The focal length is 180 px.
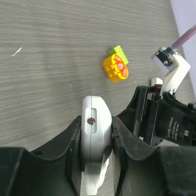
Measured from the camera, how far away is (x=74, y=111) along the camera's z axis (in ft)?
1.158

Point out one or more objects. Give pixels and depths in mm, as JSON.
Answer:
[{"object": "remote", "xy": [95, 127], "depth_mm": 113}, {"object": "orange-yellow toy", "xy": [116, 68], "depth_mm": 406}, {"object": "lime-green block", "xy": [119, 51], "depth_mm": 436}]

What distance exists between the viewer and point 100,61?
42.4 cm

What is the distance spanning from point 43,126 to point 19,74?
99 mm

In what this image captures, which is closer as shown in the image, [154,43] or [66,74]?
[66,74]

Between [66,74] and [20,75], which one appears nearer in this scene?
[20,75]

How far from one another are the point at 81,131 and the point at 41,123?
215mm

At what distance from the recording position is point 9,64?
0.959 ft

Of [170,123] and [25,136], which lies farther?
[25,136]

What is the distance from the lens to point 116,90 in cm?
43.9

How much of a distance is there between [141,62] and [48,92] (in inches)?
12.45

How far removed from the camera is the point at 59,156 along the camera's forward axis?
2.57 inches

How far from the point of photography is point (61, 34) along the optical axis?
36.8 centimetres

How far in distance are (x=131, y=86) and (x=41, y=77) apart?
0.822ft

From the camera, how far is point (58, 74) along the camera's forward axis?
13.64 inches

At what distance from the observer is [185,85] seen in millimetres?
689

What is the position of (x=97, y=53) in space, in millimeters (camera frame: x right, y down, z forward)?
(-1, -107, 422)

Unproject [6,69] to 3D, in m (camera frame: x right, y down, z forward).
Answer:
(-0.149, -0.046, 0.288)
